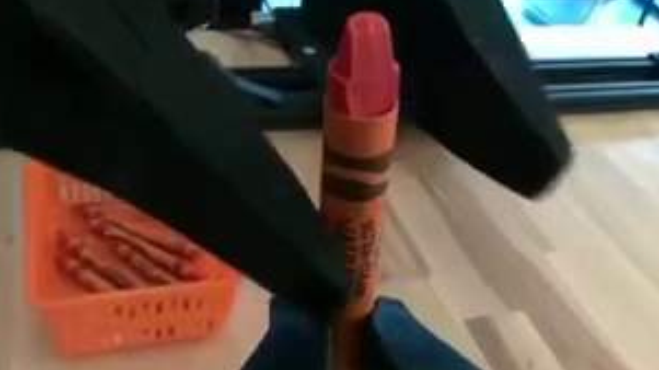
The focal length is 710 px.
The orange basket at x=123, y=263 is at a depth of 42.7 cm.
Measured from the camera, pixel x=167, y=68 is 9.1 cm away.
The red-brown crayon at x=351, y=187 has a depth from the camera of 9.0 cm.
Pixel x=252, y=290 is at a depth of 43.6 cm.
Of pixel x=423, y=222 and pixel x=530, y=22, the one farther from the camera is pixel x=530, y=22.
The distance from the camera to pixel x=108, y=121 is 9.6 cm.
